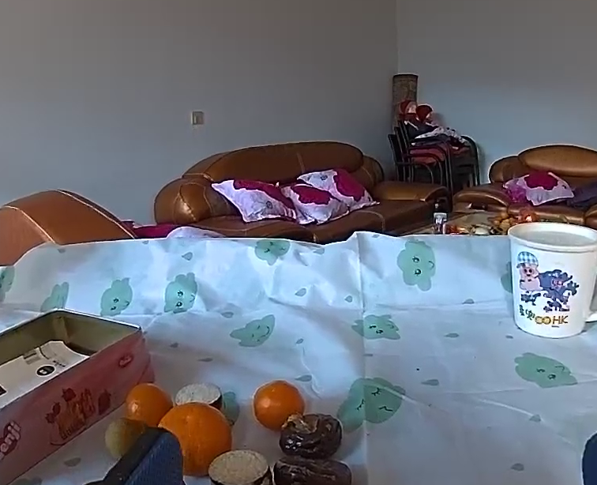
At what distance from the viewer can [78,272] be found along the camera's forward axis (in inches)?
24.04

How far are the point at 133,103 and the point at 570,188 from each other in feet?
10.37

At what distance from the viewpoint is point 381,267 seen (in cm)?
54.7

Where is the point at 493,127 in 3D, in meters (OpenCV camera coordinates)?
(1.801, -1.127, 4.251)

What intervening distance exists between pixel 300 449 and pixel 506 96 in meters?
4.56

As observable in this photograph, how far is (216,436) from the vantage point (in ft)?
0.87

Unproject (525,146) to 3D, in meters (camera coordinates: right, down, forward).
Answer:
(2.053, -0.930, 4.069)

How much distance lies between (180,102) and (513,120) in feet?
9.71

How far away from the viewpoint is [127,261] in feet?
2.04

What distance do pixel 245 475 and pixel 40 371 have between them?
29.3cm

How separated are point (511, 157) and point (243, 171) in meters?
2.38

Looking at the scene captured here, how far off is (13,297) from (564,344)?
684mm

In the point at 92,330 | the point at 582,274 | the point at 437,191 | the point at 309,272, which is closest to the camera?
the point at 582,274

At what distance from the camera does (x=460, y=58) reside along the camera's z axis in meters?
4.35

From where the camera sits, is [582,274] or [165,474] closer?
[165,474]

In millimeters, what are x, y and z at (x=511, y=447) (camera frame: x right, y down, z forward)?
(130, 127, 261)

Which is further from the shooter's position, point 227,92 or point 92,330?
point 227,92

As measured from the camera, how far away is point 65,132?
2491 mm

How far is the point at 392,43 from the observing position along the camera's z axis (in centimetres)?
472.3

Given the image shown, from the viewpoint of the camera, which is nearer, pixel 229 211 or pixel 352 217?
pixel 229 211

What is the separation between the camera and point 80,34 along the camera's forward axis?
8.096 feet

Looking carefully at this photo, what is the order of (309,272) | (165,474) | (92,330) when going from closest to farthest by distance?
(165,474) < (92,330) < (309,272)

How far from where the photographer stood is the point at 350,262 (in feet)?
1.81
